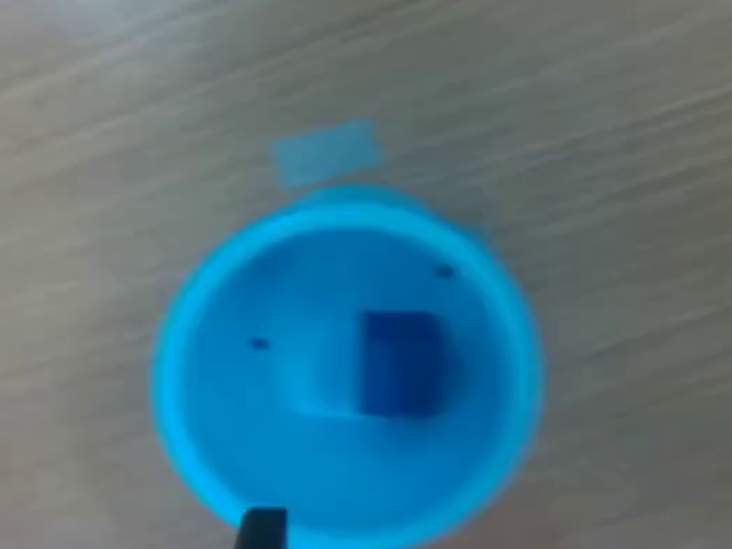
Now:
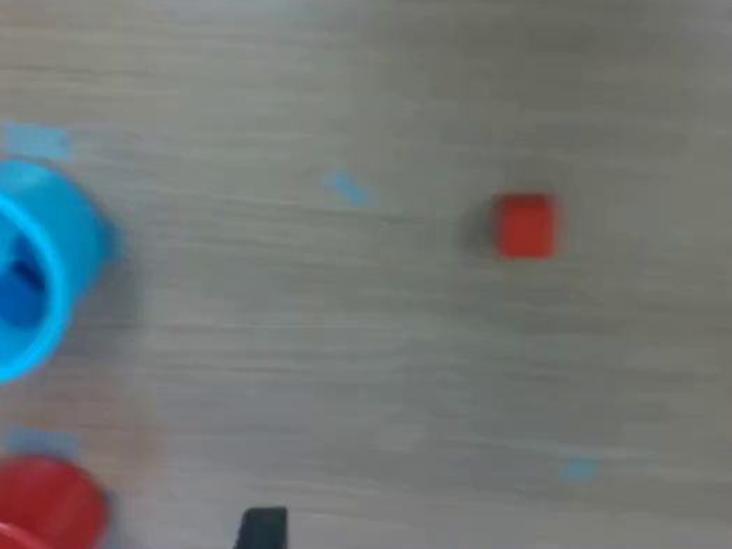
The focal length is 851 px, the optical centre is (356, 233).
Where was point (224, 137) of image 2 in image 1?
[595, 26]
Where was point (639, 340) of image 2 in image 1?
out of view
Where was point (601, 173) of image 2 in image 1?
out of view
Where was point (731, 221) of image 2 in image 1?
out of view
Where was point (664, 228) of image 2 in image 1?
out of view
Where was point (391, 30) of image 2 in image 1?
out of view
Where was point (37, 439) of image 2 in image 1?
out of view
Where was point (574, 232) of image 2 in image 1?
out of view
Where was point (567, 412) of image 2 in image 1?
out of view
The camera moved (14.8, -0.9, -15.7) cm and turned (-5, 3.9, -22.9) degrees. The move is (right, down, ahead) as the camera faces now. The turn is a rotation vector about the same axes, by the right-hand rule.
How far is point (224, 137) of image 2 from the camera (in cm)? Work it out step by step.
Same point in image 1: (595, 26)
Lens distortion: small
With the camera's turn undone = (595, 26) rotated by (5, -3.9, 22.9) degrees = (615, 52)
Shift in x = 615 - 224 = 391 px
Pixels from centre = 615 - 356 = 259 px
Depth = (focal length * move right - pixels from centre * move ahead) / shift = (851 * 14.8 - 259 * (-15.7)) / 391 = (12594.8 - (-4066.3)) / 391 = 16661.1 / 391 = 42.6 cm
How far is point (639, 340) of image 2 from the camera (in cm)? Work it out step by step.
Same point in image 1: out of view, so can't triangulate
Depth: about 45.6 cm
